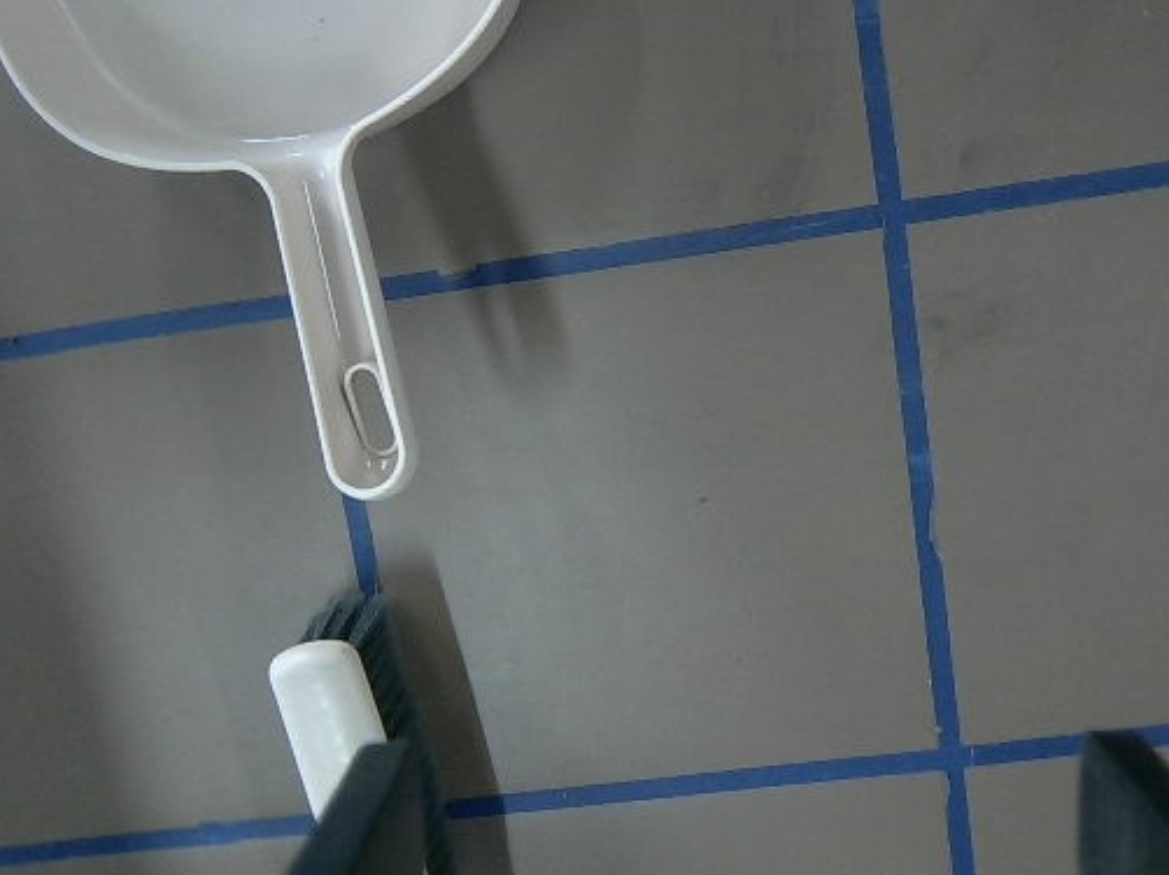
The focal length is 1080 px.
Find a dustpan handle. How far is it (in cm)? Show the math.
Position in the image: (366, 434)
Opposite edges: (301, 156), (381, 496)
Size in pixels = sqrt((381 - 301)^2 + (496 - 156)^2) = 349 px
True size: about 12.5 cm
Depth = focal length * true size / size in pixels = 1080 * 12.5 / 349 = 38.7 cm
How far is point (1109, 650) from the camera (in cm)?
45.9
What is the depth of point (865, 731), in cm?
47.2
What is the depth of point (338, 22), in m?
0.441
